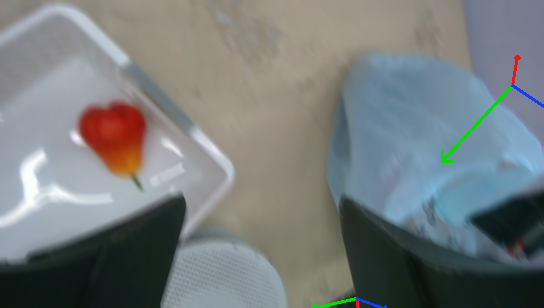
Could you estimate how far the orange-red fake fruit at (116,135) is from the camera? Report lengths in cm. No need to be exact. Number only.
26
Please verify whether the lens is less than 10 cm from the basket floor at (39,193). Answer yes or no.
No.
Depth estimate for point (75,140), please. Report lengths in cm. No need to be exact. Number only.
29
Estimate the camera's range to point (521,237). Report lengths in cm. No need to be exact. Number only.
31
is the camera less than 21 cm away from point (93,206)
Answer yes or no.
No.
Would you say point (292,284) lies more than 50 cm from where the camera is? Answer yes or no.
No.
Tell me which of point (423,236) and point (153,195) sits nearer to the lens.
point (153,195)
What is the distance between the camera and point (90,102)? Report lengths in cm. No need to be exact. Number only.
29
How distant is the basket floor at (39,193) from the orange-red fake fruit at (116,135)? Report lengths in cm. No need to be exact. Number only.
10
